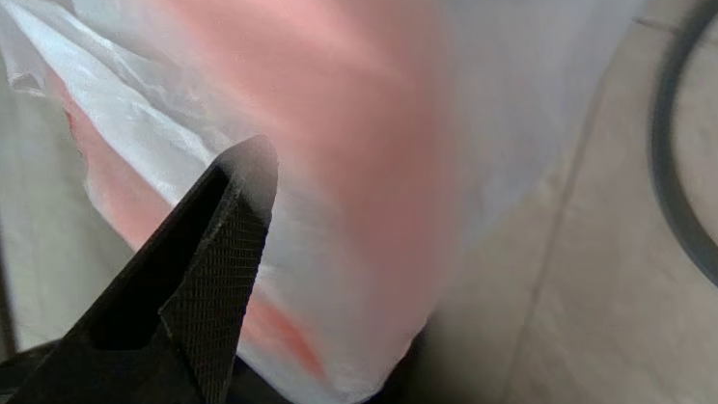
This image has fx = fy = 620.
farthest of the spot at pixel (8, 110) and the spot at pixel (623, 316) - the spot at pixel (8, 110)
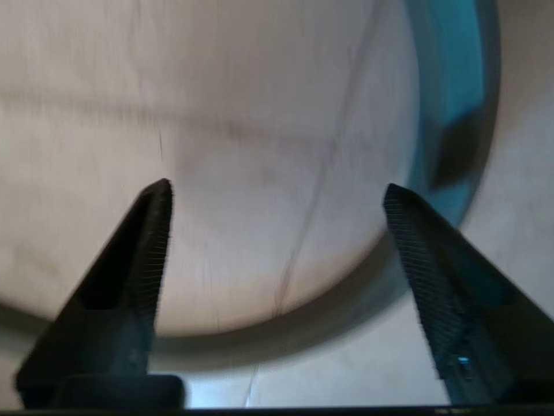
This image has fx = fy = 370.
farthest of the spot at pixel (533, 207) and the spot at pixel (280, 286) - the spot at pixel (280, 286)
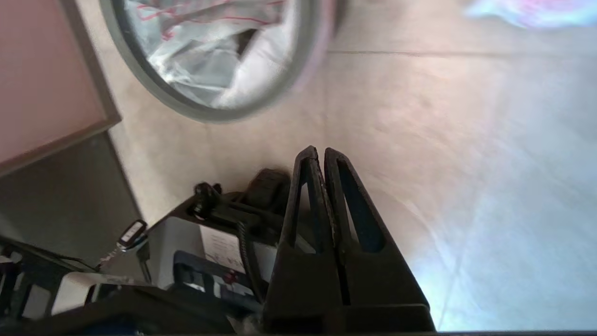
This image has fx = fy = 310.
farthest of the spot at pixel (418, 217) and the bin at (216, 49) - the spot at pixel (418, 217)
